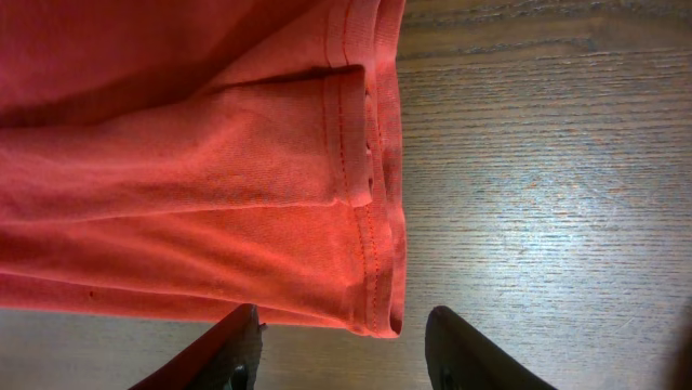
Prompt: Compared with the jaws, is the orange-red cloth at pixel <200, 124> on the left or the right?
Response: left

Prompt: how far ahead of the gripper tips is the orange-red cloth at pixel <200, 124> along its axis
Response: around 0.055 metres

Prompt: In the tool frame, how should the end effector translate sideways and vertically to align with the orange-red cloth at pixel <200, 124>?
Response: left 0.052 metres, up 0.041 metres

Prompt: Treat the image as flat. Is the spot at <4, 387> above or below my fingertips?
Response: below

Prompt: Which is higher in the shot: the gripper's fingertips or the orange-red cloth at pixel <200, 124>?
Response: the orange-red cloth at pixel <200, 124>

